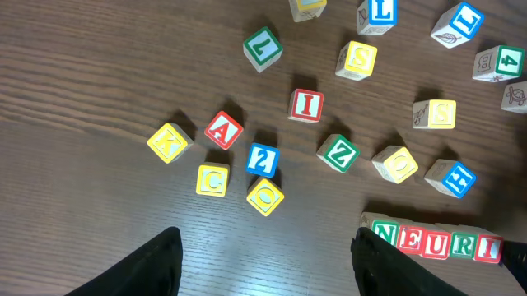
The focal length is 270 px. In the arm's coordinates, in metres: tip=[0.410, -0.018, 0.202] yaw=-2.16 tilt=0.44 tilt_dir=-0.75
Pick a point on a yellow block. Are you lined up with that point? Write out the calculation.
Yellow block: pixel (266, 196)
Going straight down, the gripper lands at: (250, 173)
Error right in the image ≈ 0.016 m
Error up in the image ≈ -0.019 m
Image right, in the arm's axes = (cos(yaw), sin(yaw)) = (cos(-2.16), sin(-2.16)) = (-0.556, -0.831)
Image up, in the arm's axes = (-sin(yaw), cos(yaw)) = (0.831, -0.556)
Move = error right × image right + error up × image up = 0.016 × (-0.556, -0.831) + (-0.019) × (0.831, -0.556) = (-0.025, -0.003) m
Target = tip + move = (0.410, -0.018) + (-0.025, -0.003) = (0.385, -0.021) m
Length of the move = √((-0.025)² + (-0.003)²) = 0.025 m
Lined up (within 0.02 m)? 0.025 ≥ 0.02, so no
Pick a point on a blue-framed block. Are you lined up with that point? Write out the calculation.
Blue-framed block: pixel (258, 169)
Going straight down, the gripper lands at: (250, 173)
Error right in the image ≈ 0.009 m
Error up in the image ≈ 0.008 m
Image right, in the arm's axes = (cos(yaw), sin(yaw)) = (cos(-2.16), sin(-2.16)) = (-0.556, -0.831)
Image up, in the arm's axes = (-sin(yaw), cos(yaw)) = (0.831, -0.556)
Move = error right × image right + error up × image up = 0.009 × (-0.556, -0.831) + 0.008 × (0.831, -0.556) = (0.002, -0.012) m
Target = tip + move = (0.410, -0.018) + (0.002, -0.012) = (0.412, -0.030) m
Length of the move = √(0.002² + (-0.012)²) = 0.012 m
Lined up (within 0.02 m)? 0.012 < 0.02, so yes
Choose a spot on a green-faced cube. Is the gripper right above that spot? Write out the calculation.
Green-faced cube: pixel (262, 48)
Going straight down, the gripper lands at: (250, 173)
Error right in the image ≈ 0.010 m
Error up in the image ≈ 0.131 m
Image right, in the arm's axes = (cos(yaw), sin(yaw)) = (cos(-2.16), sin(-2.16)) = (-0.556, -0.831)
Image up, in the arm's axes = (-sin(yaw), cos(yaw)) = (0.831, -0.556)
Move = error right × image right + error up × image up = 0.010 × (-0.556, -0.831) + 0.131 × (0.831, -0.556) = (0.103, -0.081) m
Target = tip + move = (0.410, -0.018) + (0.103, -0.081) = (0.513, -0.099) m
Length of the move = √(0.103² + (-0.081)²) = 0.131 m
Lined up (within 0.02 m)? 0.131 ≥ 0.02, so no
